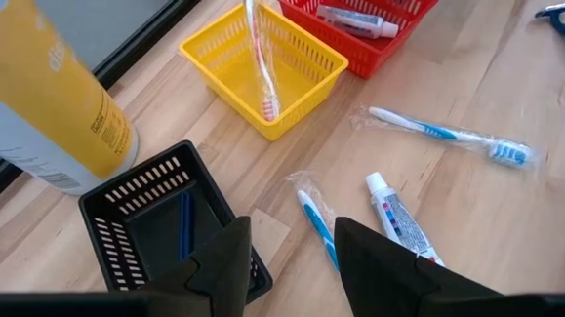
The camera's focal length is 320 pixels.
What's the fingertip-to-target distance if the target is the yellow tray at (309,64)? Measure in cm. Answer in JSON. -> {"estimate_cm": 29.2}
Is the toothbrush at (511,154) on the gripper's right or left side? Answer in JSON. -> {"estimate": "right"}
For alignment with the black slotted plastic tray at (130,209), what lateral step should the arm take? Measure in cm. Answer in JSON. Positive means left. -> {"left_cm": 14.6}
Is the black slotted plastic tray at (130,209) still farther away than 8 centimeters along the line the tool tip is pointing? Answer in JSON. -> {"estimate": true}
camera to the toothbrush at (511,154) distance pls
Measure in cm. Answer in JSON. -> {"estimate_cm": 30.8}
